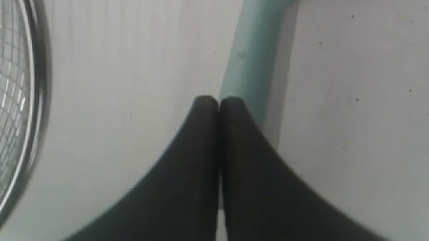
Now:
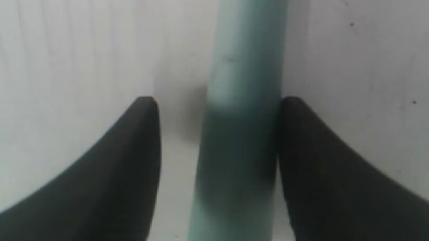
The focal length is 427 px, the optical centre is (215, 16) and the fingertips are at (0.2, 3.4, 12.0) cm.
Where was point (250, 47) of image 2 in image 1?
[254, 53]
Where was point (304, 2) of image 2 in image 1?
[291, 26]
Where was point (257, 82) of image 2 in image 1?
[256, 78]
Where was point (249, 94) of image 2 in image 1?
[250, 84]
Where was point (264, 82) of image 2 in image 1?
[261, 77]
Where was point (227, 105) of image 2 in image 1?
[236, 89]
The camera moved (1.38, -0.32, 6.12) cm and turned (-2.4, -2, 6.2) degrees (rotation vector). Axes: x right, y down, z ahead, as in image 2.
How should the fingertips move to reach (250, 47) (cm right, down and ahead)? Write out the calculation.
Match in image 1: (254, 53)
Lens distortion: small
Corrected for the turn = (254, 53) rotated by (2.4, 2, -6.2) degrees = (272, 30)
Shift in x = 272 - 250 = 22 px
Pixels from centre = 272 - 215 = 57 px
Depth = (focal length * move right - pixels from centre * move ahead) / shift = (427 * 1.38 - 57 * 6.12) / 22 = (589.26 - 348.84) / 22 = 240.42 / 22 = 10.9 cm
Right of the camera = (x - centre x) * depth / focal length = (250 - 215) * 10.9 / 427 = 0.9 cm
Down from the camera = (y - centre y) * depth / focal length = (47 - 16) * 10.9 / 427 = 0.8 cm
Offset = (right, down, depth) - fingertips = (0.9, 0.8, 10.9) - (0.2, 3.4, 12.0) = (0.7, -2.6, -1.1) cm
Between the fingers? no
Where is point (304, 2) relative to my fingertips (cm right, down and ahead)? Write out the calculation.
Match in image 1: (291, 26)
Lens distortion: small
Corrected for the turn = (291, 26) rotated by (2.4, 2, -6.2) degrees = (306, -1)
Shift in y = -1 - 2 = -3 px, too small to triangulate
Estimated depth: about 11.7 cm
Right of the camera = (x - centre x) * depth / focal length = (304 - 215) * 11.7 / 427 = 2.4 cm
Down from the camera = (y - centre y) * depth / focal length = (2 - 16) * 11.7 / 427 = -0.4 cm
Offset = (right, down, depth) - fingertips = (2.4, -0.4, 11.7) - (0.2, 3.4, 12.0) = (2.2, -3.8, -0.3) cm
Between the fingers? no
